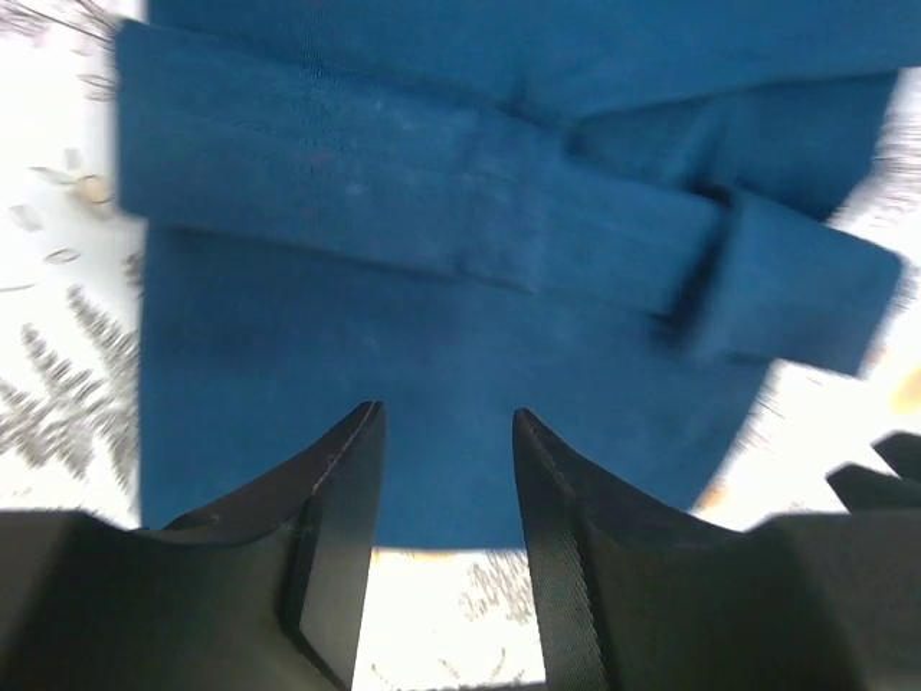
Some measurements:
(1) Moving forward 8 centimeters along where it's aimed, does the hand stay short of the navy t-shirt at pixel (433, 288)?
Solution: no
